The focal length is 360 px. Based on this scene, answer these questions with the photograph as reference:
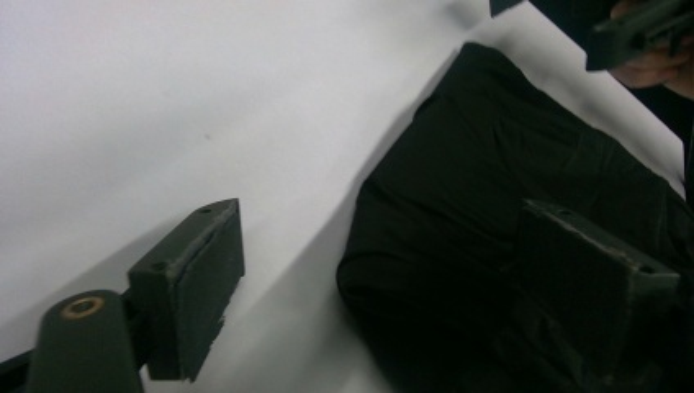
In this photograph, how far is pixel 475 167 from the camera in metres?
0.170

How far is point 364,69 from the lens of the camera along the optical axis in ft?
0.599

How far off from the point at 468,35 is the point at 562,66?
4.72 inches

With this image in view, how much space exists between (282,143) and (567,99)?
25.9 cm

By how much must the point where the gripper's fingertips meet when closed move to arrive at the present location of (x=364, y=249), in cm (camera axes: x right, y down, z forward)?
(-0.4, 1.1, 0.8)

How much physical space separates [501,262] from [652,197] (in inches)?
5.91

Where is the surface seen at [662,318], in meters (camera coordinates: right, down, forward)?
(0.056, 0.022, 0.063)

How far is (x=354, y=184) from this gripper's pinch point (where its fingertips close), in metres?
0.032

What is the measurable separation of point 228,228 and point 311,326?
43 millimetres

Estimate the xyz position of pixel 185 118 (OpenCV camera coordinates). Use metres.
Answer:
(-0.056, -0.027, 0.122)

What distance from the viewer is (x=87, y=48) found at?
4.67 inches

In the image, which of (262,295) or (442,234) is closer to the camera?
(262,295)

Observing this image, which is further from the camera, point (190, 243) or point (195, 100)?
point (195, 100)

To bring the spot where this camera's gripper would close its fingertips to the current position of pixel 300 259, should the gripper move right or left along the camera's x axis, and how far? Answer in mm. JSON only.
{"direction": "left", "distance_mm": 25}

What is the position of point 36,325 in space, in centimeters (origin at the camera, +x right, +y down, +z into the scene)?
(-6.9, 2.9, 7.9)

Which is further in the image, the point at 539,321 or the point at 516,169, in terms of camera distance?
the point at 516,169

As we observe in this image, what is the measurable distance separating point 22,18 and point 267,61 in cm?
8.1

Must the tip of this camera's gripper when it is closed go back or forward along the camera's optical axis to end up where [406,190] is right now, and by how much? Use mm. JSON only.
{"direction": "forward", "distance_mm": 28}

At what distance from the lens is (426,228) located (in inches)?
5.38

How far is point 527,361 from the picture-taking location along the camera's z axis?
0.124 metres

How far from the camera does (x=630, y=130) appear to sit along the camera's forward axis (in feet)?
1.049

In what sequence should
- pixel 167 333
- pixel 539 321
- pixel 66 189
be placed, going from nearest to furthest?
pixel 167 333, pixel 66 189, pixel 539 321

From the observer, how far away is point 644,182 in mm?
220

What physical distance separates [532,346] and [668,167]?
1.005 ft

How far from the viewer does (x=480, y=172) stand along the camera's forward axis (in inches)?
6.68

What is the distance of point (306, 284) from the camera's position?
4.41 inches

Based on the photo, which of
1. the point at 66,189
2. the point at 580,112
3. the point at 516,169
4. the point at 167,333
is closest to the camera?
the point at 167,333
